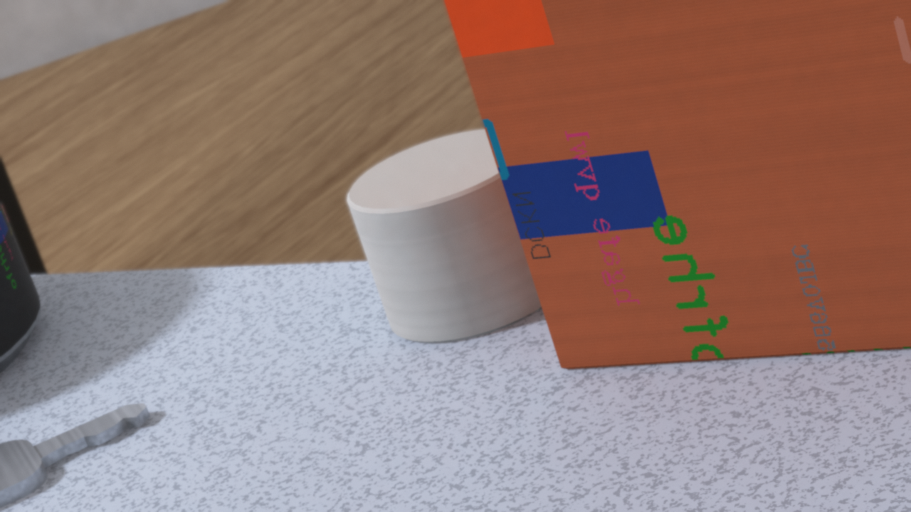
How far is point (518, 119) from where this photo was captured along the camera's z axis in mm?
412

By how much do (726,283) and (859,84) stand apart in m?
0.047

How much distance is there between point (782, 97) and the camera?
0.387 m

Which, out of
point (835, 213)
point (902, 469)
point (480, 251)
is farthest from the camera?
point (480, 251)

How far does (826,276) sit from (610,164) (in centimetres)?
4.2

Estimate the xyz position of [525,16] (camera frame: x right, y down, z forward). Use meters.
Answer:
(0.012, -0.041, 0.402)

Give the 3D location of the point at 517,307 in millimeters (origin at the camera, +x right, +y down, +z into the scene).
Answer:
(12, 10, 460)

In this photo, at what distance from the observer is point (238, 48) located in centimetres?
358.4

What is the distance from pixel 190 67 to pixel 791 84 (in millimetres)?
3223

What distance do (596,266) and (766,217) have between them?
0.035m

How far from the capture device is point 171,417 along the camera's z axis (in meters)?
0.471

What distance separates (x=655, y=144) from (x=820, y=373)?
0.158ft

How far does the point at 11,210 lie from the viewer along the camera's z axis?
6.695 ft

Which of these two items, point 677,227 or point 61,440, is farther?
point 61,440

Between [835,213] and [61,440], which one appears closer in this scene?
[835,213]

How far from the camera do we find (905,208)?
0.387m

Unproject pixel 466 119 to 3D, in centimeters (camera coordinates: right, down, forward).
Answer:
(1.4, -17.0, 292.1)

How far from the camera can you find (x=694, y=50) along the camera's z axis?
15.38 inches

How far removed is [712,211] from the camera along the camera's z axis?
404mm

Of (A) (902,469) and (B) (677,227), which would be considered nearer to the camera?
(A) (902,469)

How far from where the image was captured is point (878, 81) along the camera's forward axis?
14.90 inches

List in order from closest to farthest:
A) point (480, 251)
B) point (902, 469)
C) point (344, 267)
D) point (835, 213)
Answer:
point (902, 469)
point (835, 213)
point (480, 251)
point (344, 267)

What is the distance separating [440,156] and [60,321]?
118 mm
